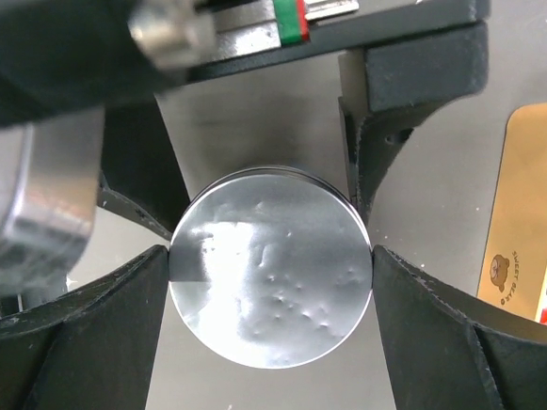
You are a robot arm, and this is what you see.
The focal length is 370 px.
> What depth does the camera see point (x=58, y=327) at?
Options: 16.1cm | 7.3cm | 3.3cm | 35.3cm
7.3cm
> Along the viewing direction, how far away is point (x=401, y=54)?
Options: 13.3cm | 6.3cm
6.3cm
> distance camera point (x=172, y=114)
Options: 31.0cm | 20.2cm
20.2cm
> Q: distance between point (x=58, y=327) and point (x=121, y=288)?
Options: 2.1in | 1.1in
1.1in
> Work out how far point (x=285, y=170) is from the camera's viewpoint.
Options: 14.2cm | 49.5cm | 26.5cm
14.2cm
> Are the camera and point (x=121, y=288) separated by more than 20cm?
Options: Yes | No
No
